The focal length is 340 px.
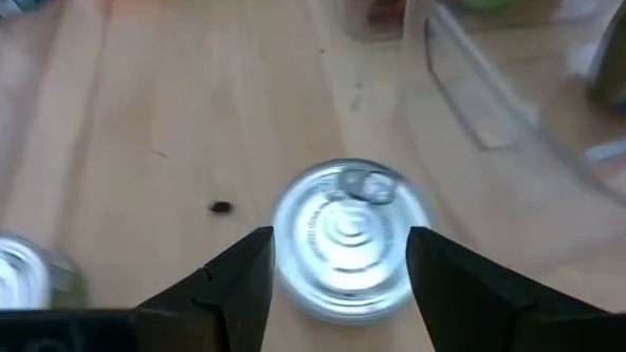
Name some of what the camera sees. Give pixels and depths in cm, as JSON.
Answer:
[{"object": "lid", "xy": [352, 237], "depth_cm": 16.5}]

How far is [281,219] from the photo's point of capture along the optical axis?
0.173m

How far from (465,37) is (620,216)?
171 mm

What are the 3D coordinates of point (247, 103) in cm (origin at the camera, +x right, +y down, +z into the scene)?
(-4.9, -5.5, 26.0)

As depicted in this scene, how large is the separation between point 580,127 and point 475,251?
0.125m

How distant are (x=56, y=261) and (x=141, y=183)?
0.066 metres

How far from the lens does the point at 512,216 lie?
20.5cm

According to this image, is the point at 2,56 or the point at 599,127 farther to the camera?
the point at 2,56

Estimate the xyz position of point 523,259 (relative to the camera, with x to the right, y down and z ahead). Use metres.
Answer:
(0.118, 0.047, 0.192)

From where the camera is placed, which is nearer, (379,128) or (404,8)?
(379,128)

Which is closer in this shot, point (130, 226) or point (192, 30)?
point (130, 226)

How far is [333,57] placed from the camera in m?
0.282

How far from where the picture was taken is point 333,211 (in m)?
0.173

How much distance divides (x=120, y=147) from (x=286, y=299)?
16.4 centimetres

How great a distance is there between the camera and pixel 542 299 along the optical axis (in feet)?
0.201

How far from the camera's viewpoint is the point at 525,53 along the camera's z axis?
0.274 m

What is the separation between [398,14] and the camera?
0.926ft

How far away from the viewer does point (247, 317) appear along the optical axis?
0.246 feet
